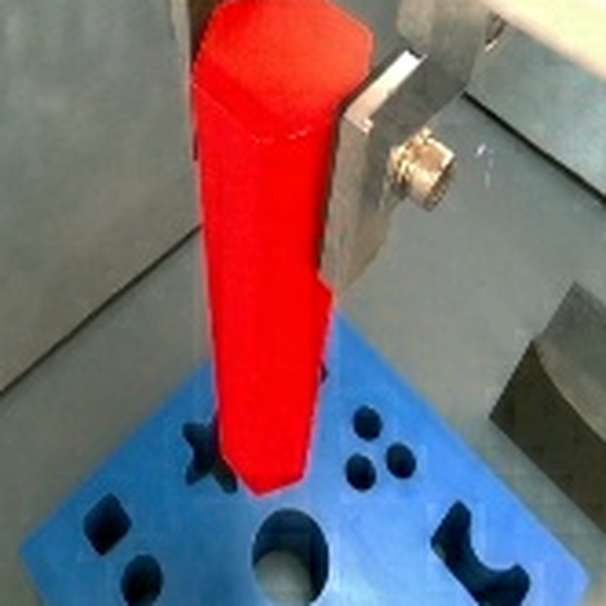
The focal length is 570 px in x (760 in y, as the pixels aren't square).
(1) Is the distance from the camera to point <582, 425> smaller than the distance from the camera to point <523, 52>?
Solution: Yep.
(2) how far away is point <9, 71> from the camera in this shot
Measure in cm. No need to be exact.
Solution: It's 38 cm away.
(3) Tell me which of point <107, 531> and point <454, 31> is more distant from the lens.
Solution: Point <107, 531> is farther.
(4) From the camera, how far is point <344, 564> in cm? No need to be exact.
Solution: Close to 32 cm.
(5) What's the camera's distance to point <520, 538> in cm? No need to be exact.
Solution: Close to 34 cm.
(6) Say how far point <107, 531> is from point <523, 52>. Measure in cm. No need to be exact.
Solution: Approximately 53 cm.
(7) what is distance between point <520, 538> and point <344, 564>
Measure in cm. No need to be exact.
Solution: It comes to 10 cm.
